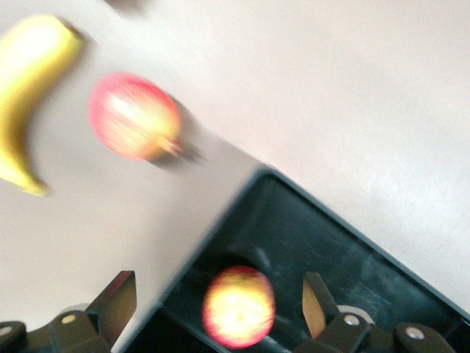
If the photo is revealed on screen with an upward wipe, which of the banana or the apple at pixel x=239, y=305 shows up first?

the apple

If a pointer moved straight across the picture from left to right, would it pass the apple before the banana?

no

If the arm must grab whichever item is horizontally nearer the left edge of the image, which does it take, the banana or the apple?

the banana

